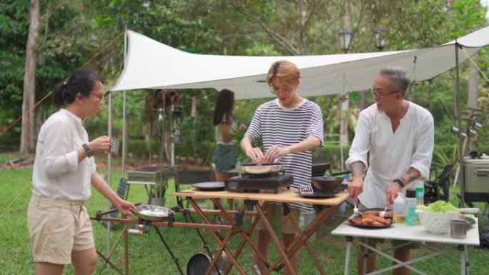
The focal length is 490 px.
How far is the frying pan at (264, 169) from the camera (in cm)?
257.2
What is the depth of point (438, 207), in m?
2.256
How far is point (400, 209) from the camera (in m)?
2.465
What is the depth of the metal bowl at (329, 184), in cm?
248.8
